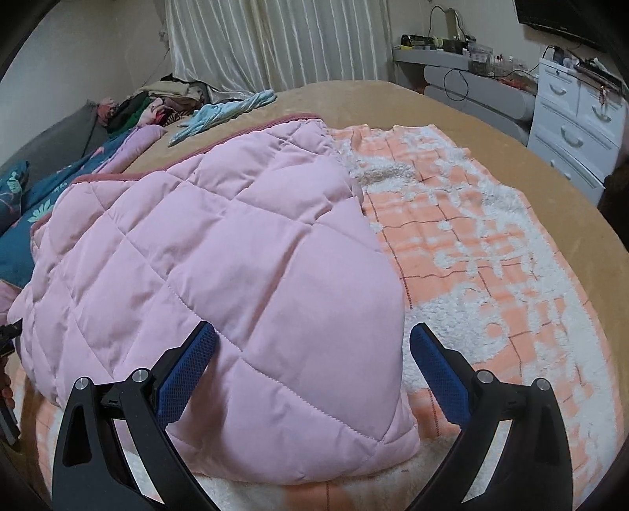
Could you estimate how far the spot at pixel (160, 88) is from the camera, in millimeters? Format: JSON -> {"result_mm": 1398}
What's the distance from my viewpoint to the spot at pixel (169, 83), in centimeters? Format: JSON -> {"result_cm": 147.5}
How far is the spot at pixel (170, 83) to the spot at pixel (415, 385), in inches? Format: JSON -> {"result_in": 101.0}
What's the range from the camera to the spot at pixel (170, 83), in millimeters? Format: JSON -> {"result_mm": 1485}
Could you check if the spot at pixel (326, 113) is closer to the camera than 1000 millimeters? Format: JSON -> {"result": true}
